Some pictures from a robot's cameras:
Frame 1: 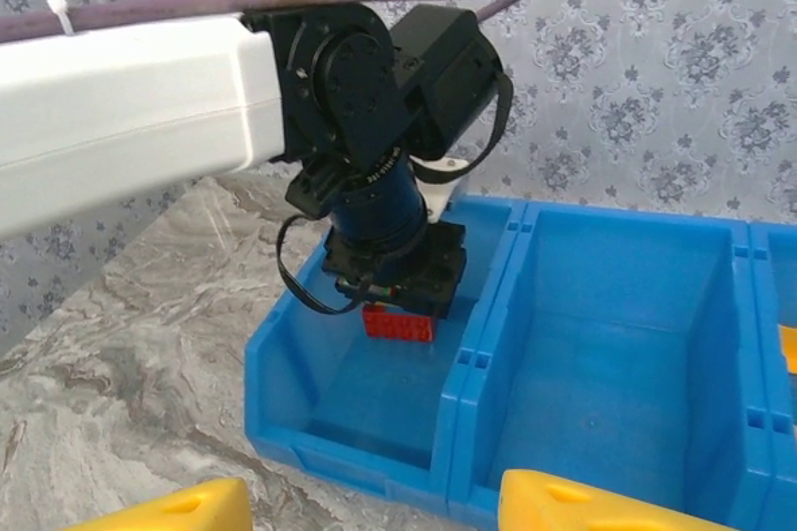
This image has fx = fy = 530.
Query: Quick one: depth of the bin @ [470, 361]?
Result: approximately 32.1 cm
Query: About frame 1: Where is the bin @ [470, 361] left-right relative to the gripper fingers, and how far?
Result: 6.2 cm to the right
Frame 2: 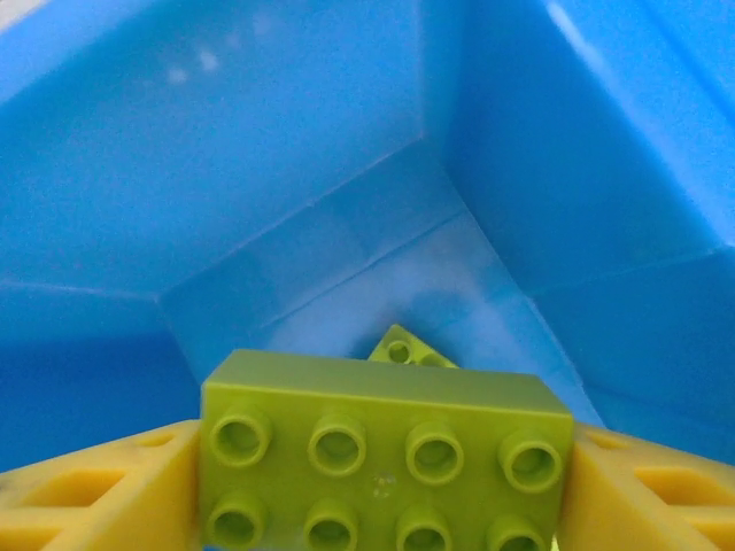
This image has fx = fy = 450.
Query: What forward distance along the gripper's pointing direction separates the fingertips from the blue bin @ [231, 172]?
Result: approximately 5.5 cm
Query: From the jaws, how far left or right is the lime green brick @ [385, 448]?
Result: 0.1 cm to the right
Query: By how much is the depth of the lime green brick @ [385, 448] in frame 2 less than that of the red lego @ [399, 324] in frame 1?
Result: 39.8 cm
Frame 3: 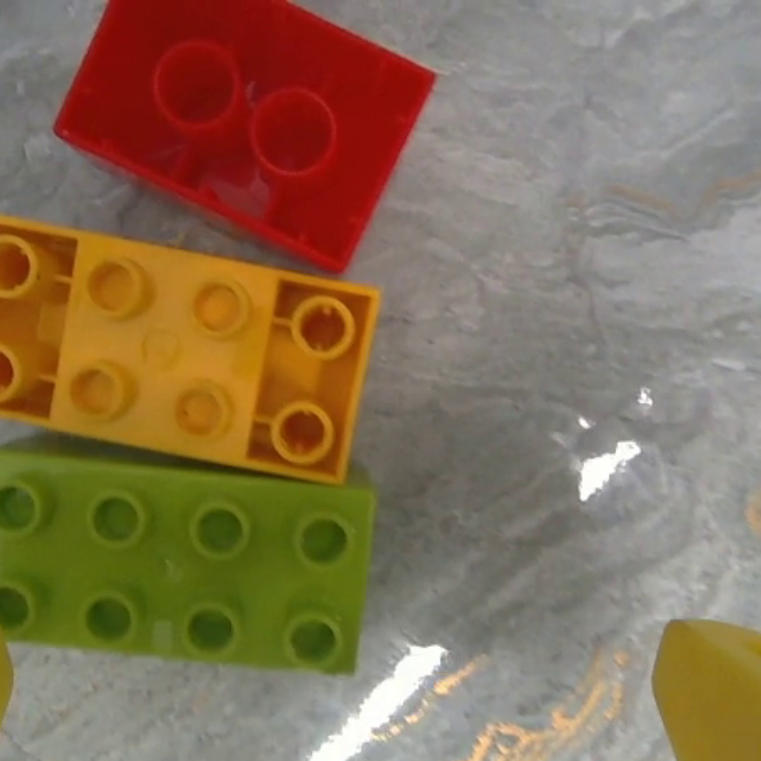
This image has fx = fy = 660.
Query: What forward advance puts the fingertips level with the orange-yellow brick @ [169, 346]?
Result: approximately 2.7 cm
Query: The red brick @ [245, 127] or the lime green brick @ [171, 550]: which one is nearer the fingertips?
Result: the lime green brick
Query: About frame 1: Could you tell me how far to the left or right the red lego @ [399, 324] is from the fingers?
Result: 2.8 cm to the right
